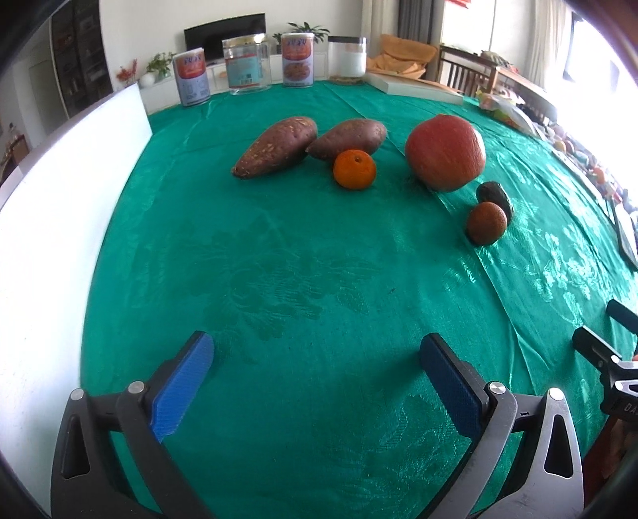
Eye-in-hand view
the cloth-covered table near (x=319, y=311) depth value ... 0.12 m
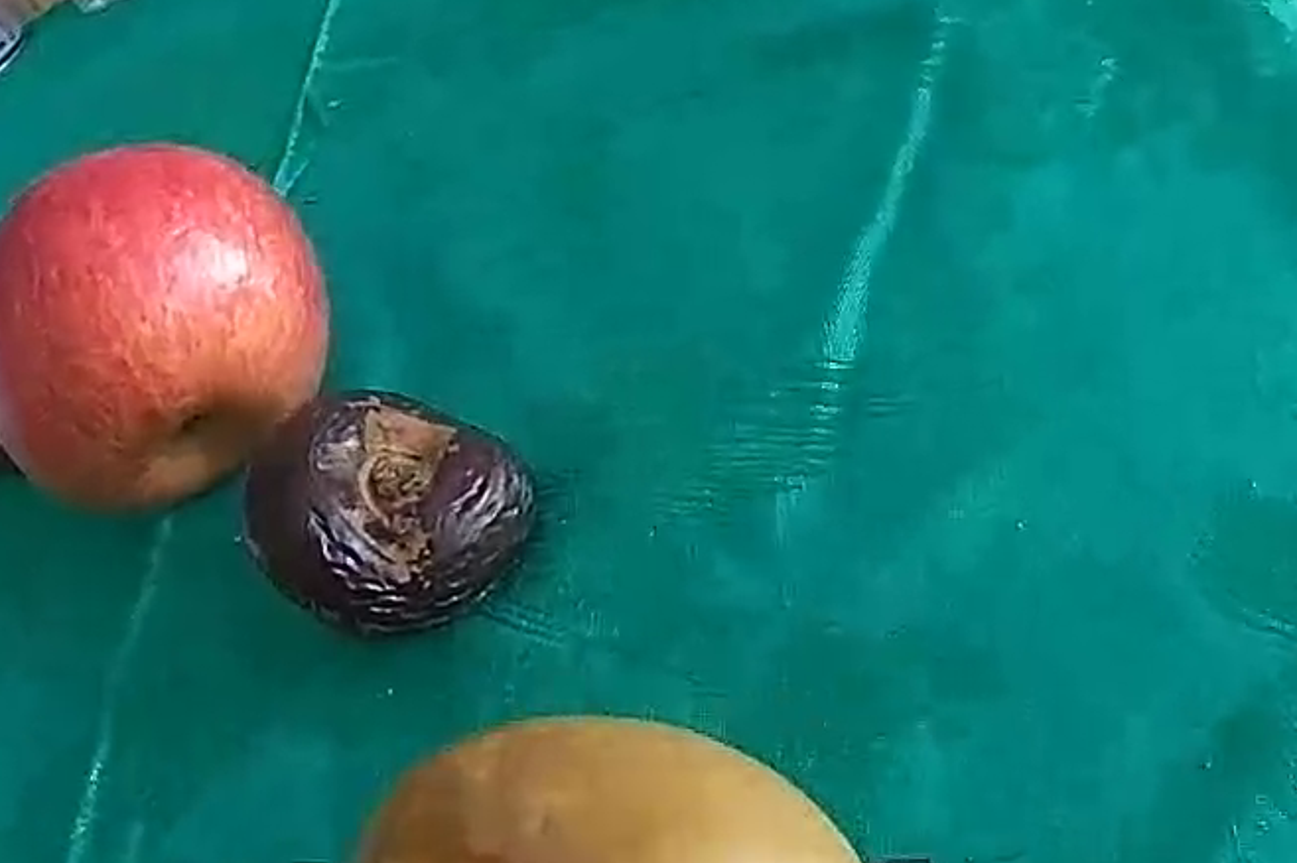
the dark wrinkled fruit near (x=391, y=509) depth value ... 0.17 m
